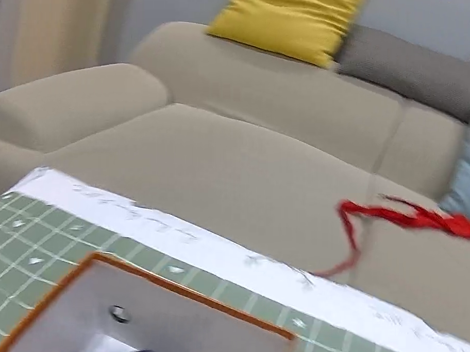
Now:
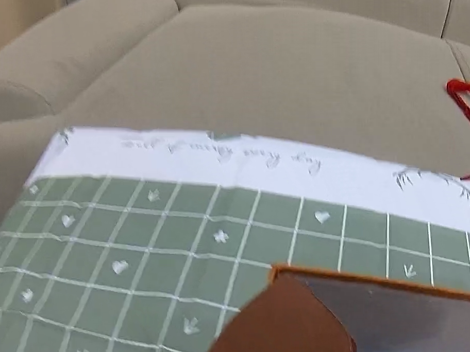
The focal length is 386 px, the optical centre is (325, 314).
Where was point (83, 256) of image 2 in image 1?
[16, 247]
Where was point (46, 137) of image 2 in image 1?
[30, 167]
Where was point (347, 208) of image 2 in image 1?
[198, 269]
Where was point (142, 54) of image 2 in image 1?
[120, 131]
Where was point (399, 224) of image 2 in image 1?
[231, 288]
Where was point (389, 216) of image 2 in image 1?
[228, 282]
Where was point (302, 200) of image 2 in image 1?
[166, 256]
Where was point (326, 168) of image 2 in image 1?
[198, 241]
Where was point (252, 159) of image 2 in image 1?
[150, 224]
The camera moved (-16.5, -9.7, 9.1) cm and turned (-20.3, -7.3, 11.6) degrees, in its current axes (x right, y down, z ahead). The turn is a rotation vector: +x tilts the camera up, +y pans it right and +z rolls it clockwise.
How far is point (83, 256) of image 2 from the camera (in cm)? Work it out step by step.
In image 1: (16, 247)
Lens distortion: too large to triangulate
Estimated depth ≈ 32.1 cm
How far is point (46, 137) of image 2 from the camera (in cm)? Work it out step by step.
In image 1: (30, 167)
Lens distortion: too large to triangulate
Estimated depth ≈ 43.9 cm
